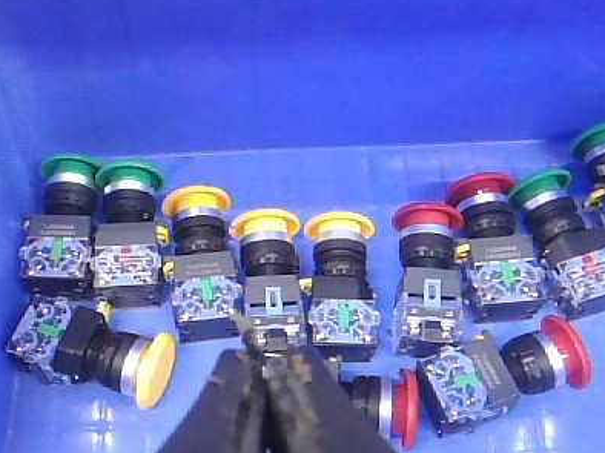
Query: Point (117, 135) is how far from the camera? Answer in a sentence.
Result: The distance from the camera to point (117, 135) is 43.5 cm.
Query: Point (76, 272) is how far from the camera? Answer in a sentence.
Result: The distance from the camera to point (76, 272) is 38.1 cm.
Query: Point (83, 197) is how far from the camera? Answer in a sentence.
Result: The distance from the camera to point (83, 197) is 40.4 cm.
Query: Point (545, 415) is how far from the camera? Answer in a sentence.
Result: The distance from the camera to point (545, 415) is 38.3 cm.
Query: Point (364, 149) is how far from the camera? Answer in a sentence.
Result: The distance from the camera to point (364, 149) is 46.5 cm.
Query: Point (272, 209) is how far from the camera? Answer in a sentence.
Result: The distance from the camera to point (272, 209) is 39.6 cm.
